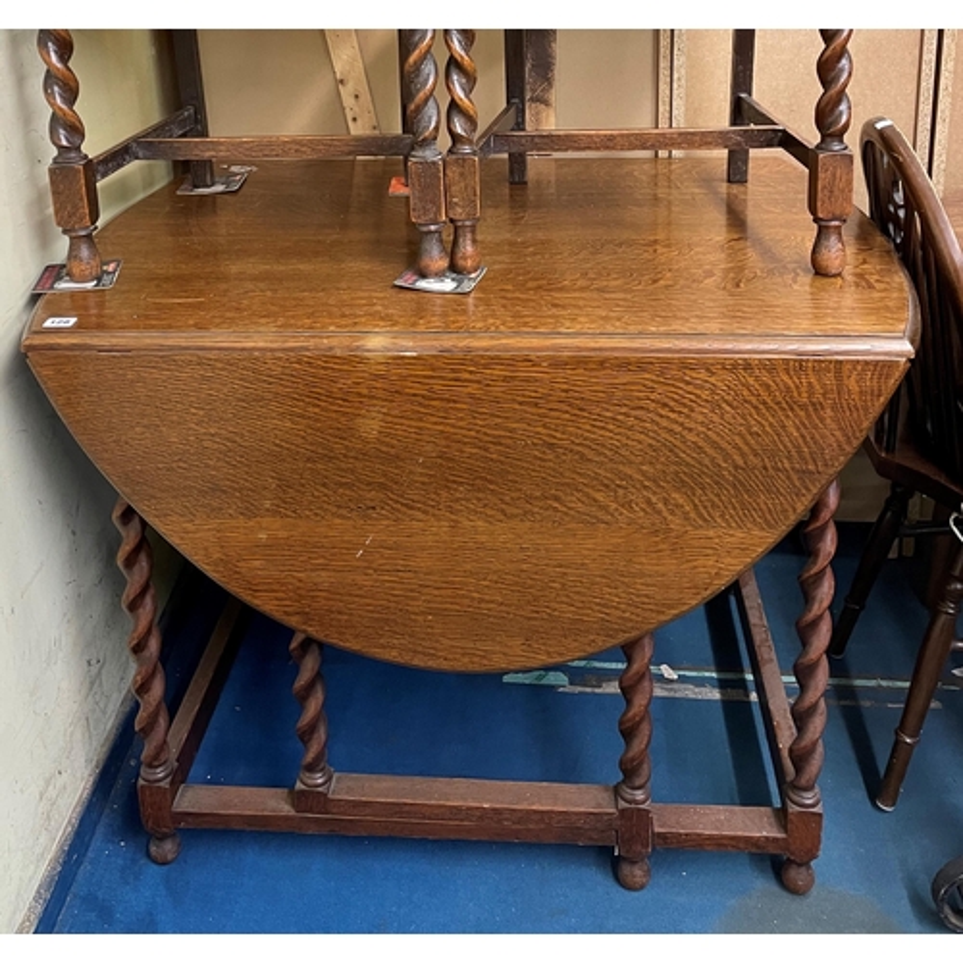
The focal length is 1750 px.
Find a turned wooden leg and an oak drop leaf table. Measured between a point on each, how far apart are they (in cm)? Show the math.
Turned wooden leg: at (809, 698), depth ≈ 227.6 cm
Oak drop leaf table: at (478, 457), depth ≈ 208.1 cm
Difference across the image ≈ 53.2 cm
Depth difference = 227.6 - 208.1 = 19.5 cm
Distance = √(difference across the image² + depth difference²) = √(53.2² + 19.5²) = 56.7 cm
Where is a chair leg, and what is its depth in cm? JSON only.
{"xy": [871, 565], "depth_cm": 276.0}
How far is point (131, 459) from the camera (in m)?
2.124
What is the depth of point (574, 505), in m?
2.105
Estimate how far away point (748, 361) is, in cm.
200.9
